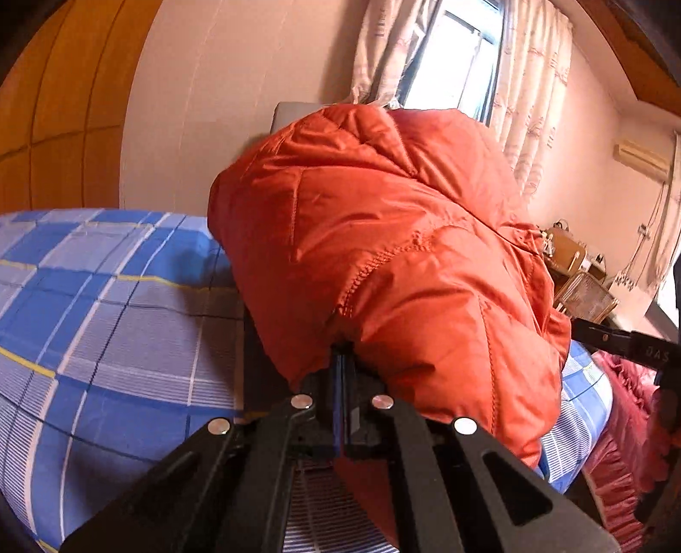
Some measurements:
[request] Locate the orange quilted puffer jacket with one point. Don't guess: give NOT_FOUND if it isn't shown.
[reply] 383,256
